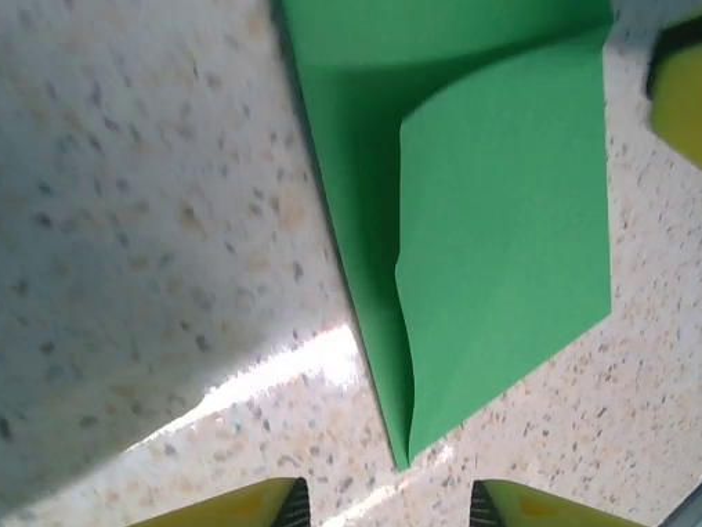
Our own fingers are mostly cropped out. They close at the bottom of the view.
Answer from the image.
Question: camera to the green paper at pixel (379, 42) distance pls
Measure in centimetres. Roughly is fine.
Answer: 11 cm

Question: In the gripper frame, what is the left/right and up/down move toward the green paper at pixel (379, 42) (centimetres)? Roughly is fine.
Answer: left by 0 cm and up by 7 cm

